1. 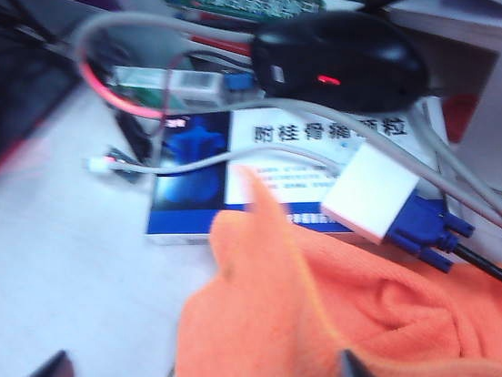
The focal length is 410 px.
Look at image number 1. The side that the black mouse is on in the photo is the right.
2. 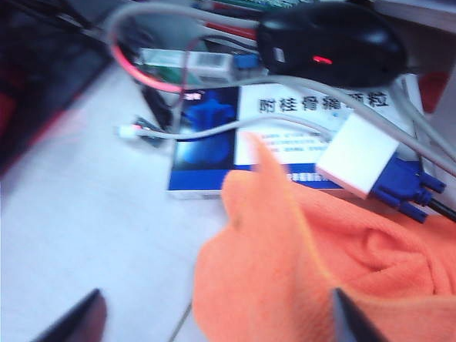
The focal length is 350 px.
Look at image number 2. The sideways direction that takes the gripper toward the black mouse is right.
